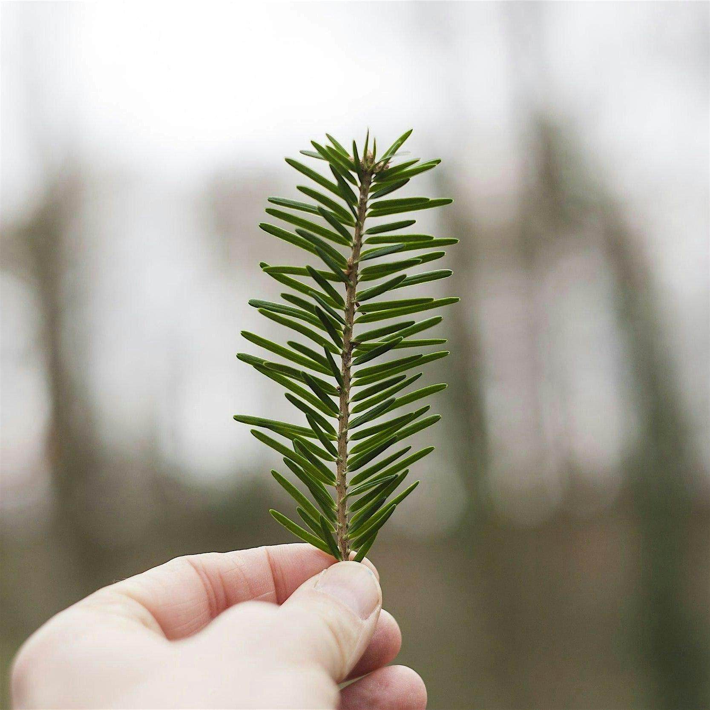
The conifer sprig measures 56 millimetres across.
In camera coordinates, the conifer sprig has a depth of 220 millimetres.
Lengthwise, the conifer sprig comes in at around 115 millimetres.
